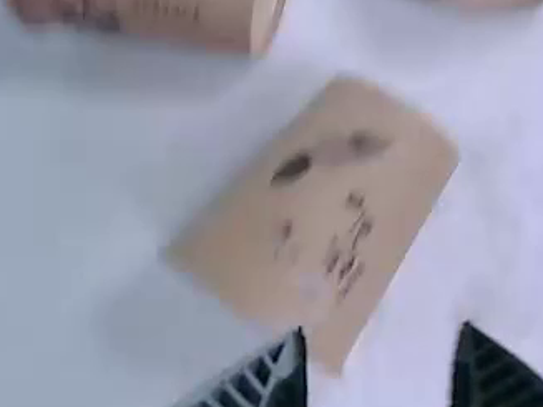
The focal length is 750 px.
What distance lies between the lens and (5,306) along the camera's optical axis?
0.31 metres

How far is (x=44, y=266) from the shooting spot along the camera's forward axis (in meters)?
0.31

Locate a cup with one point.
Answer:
(321, 211)

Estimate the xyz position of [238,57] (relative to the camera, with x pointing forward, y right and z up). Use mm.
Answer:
(276, -12, 53)

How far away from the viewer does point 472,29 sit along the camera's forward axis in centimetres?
28.6

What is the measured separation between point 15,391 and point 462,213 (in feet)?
0.60

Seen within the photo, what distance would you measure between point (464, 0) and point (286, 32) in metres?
0.07

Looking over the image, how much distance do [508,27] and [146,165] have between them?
0.498 ft

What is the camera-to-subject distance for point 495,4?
27.5cm

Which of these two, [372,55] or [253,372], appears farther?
[372,55]

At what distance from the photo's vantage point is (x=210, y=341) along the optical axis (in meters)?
0.29

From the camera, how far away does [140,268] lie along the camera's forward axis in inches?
11.76

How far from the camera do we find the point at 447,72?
0.28 m

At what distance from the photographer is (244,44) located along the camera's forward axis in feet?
0.88

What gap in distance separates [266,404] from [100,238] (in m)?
0.21

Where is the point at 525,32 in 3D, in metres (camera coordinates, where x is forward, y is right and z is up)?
(0.281, 0.097, 0.066)

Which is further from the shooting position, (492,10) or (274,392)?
(492,10)
